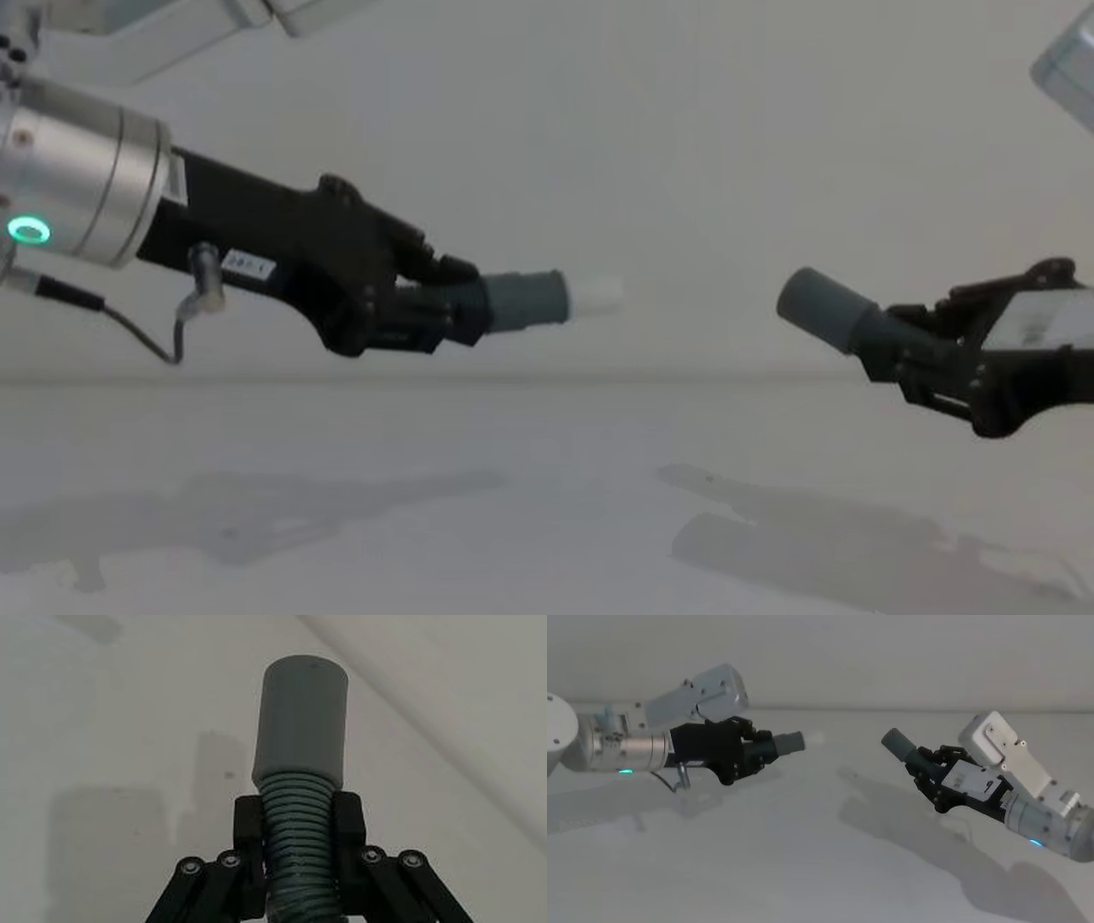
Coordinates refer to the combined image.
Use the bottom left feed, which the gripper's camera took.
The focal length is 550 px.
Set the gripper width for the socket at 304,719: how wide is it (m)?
0.029 m
